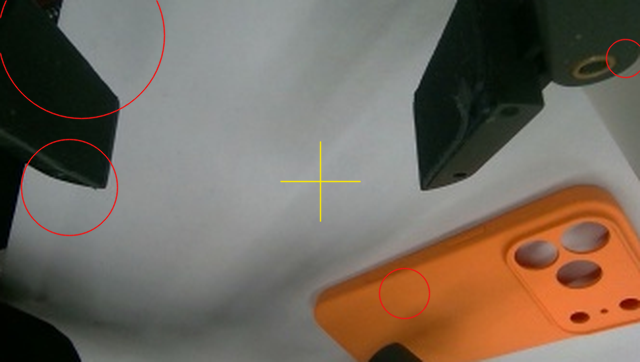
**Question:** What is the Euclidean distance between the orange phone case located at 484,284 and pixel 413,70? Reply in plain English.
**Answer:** They're about 4.1 in apart.

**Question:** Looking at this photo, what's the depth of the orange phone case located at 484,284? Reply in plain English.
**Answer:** The orange phone case located at 484,284 sits about 7.7 in away.

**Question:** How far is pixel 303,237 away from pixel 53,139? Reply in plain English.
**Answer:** I get 5.9 in.

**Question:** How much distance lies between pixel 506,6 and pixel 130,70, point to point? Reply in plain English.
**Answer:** Just about 6.3 in.

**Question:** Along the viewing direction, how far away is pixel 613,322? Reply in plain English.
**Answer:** That's 7.5 in.

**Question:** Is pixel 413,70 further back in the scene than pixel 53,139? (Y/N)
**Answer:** Y

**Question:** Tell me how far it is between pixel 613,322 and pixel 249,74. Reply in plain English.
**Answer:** Best guess: 7.6 in.

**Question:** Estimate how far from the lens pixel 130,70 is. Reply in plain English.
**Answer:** That's 7.1 in.

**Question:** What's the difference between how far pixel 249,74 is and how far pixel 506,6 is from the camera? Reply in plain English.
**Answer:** About 4.0 in further away.

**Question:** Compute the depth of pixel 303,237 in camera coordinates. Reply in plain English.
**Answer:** The camera is 8.5 in from pixel 303,237.

